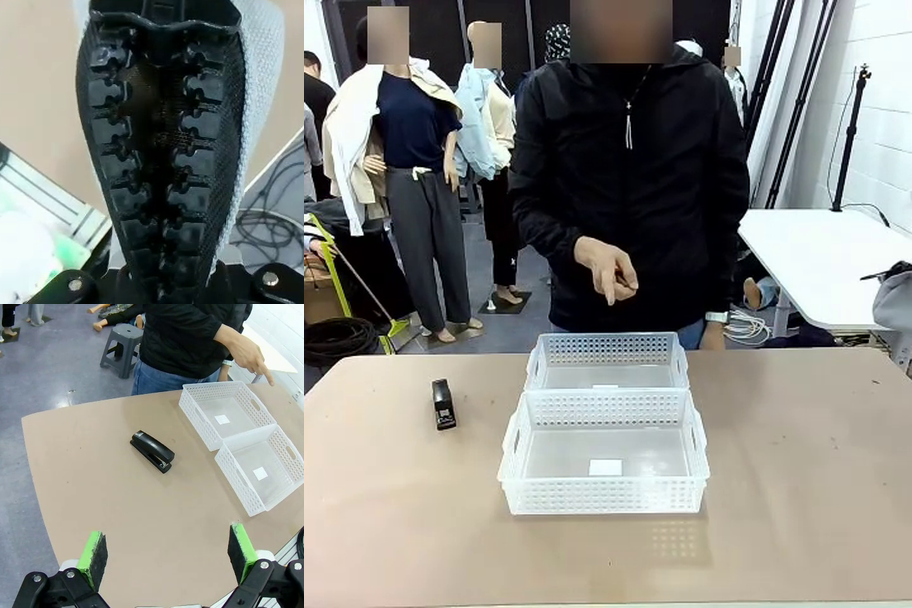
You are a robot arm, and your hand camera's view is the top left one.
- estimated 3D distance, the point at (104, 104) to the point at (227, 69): 3 centimetres.
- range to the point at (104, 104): 9 centimetres.
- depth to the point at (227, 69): 8 centimetres.
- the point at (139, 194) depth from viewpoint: 9 centimetres.
